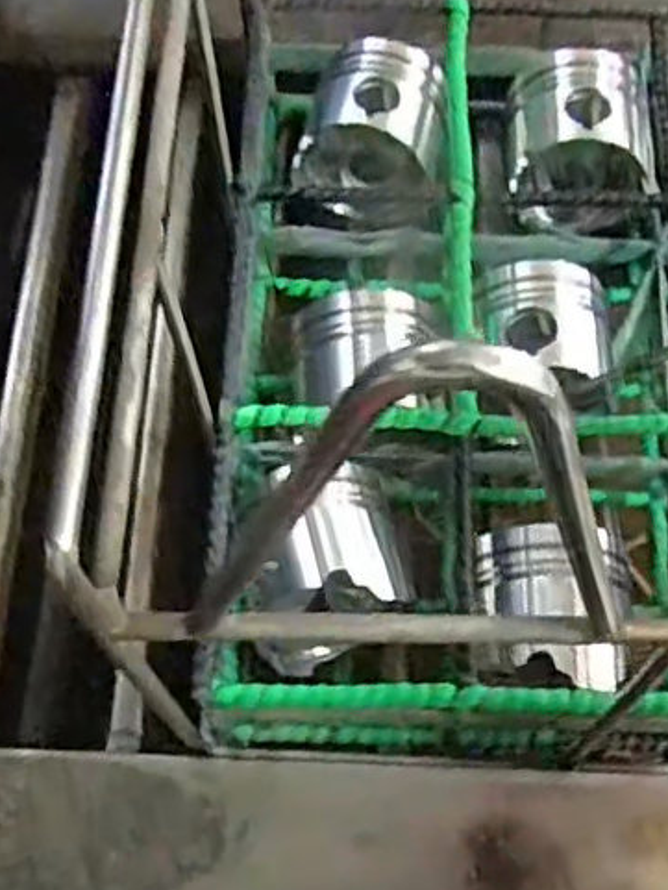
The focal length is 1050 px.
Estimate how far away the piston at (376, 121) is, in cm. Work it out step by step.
Endpoints: (366, 37), (366, 229)
Physical size ≈ 12.9 cm
Size in the image = 229 − 37 = 192 px
Distance from the camera = focal length × physical size / size in the image = 1050 × 12.9 / 192 = 70.5 cm
